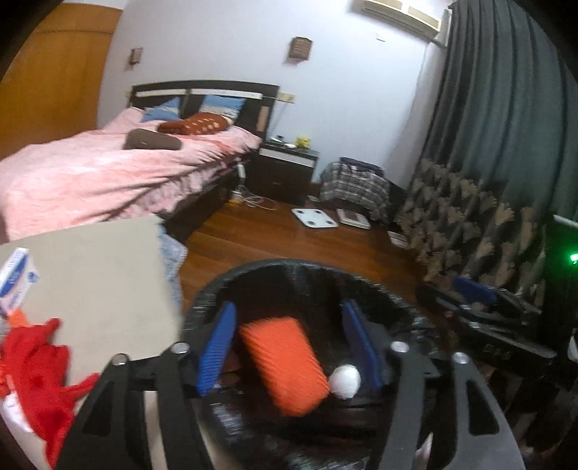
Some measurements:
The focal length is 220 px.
**Which one is more distant from the lens: the spot at (131, 290) or the spot at (440, 273)?**
spot at (440, 273)

**how far away is the spot at (393, 262) from the camera in this shot
Report lengths in metres. Just the number.**
1.50

**Checking: how far is the spot at (231, 72) from my camera right now? Report lengths in metres. Just the number.**
1.65

**Give me the direct distance from the spot at (131, 290) to the spot at (393, 262). Report lengths in metres. Just the number.**
1.59

**the camera and the spot at (128, 99) more than 1 metre apart? Yes or no?**
yes

**Less than 1 metre from the camera: is that where the spot at (341, 146) is? Yes or no?**
no

**Is the separation between the spot at (198, 88) and the camera under 3 metres? Yes or no?**
yes

